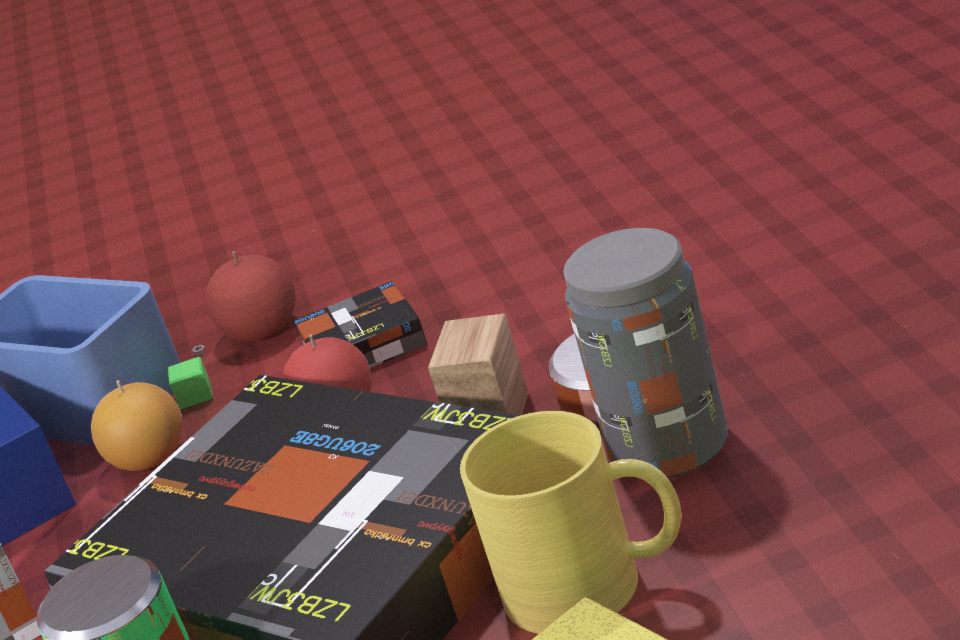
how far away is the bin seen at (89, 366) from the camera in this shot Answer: 1.34 meters
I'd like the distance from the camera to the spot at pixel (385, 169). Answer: 1.68 meters
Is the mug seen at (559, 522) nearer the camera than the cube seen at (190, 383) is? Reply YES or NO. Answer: YES
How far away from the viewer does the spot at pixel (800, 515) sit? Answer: 1.08 meters
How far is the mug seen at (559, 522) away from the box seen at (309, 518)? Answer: 0.19 meters
